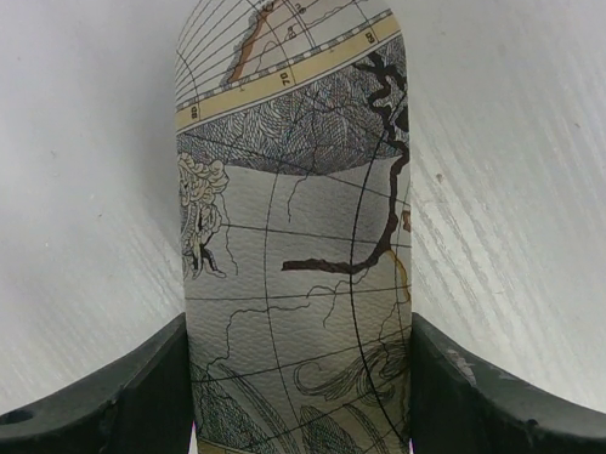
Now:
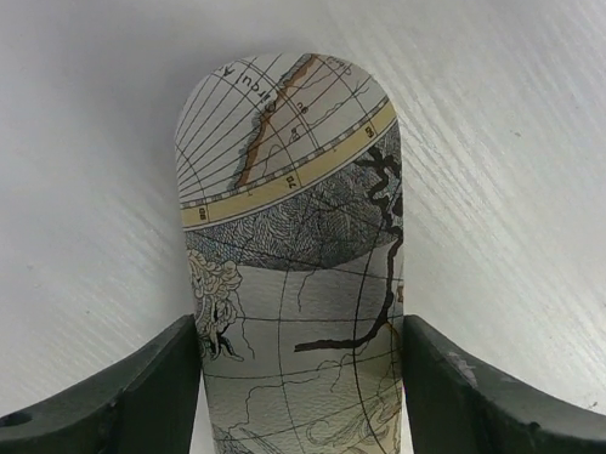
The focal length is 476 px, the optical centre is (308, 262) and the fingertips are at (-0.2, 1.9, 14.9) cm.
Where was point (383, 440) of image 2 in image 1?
[387, 403]
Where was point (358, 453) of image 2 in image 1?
[356, 414]
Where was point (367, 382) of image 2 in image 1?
[367, 320]
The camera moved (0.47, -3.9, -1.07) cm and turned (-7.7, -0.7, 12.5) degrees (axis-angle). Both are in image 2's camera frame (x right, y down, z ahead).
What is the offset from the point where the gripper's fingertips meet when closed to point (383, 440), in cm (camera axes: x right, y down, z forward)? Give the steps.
In image 1: (387, 403)
Lens distortion: small
Without the rotation = (387, 403) rotated by (7.7, 0.7, -12.5) degrees = (412, 316)
Shift in y = 316 - 440 = -124 px
Pixels from centre = 316 - 262 = 54 px
Depth = (focal length × move down - pixels from centre × move ahead) / shift = (476 × (-3.9) - 54 × (-1.07)) / (-124) = (-1856.4 - (-57.78)) / (-124) = -1798.62 / (-124) = 14.5 cm
Right of the camera = (x - centre x) × depth / focal length = (383 - 308) × 14.5 / 476 = 2.3 cm
Down from the camera = (y - centre y) × depth / focal length = (440 - 262) × 14.5 / 476 = 5.4 cm
From the fingertips = (right, down, depth) - fingertips = (2.3, 5.4, 14.5) - (-0.2, 1.9, 14.9) = (2.5, 3.5, -0.4) cm
Between the fingers? no
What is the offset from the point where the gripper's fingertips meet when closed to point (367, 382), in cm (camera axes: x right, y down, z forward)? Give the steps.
In image 1: (367, 320)
Lens distortion: small
Without the rotation = (367, 320) rotated by (7.7, 0.7, -12.5) degrees = (377, 242)
Shift in y = 242 - 382 = -140 px
Pixels from centre = 242 - 262 = -20 px
Depth = (focal length × move down - pixels from centre × move ahead) / shift = (476 × (-3.9) - (-20) × (-1.07)) / (-140) = (-1856.4 - 21.4) / (-140) = -1877.8 / (-140) = 13.4 cm
Right of the camera = (x - centre x) × depth / focal length = (367 - 308) × 13.4 / 476 = 1.7 cm
Down from the camera = (y - centre y) × depth / focal length = (382 - 262) × 13.4 / 476 = 3.4 cm
From the fingertips = (right, down, depth) - fingertips = (1.7, 3.4, 13.4) - (-0.2, 1.9, 14.9) = (1.9, 1.5, -1.5) cm
Between the fingers? yes
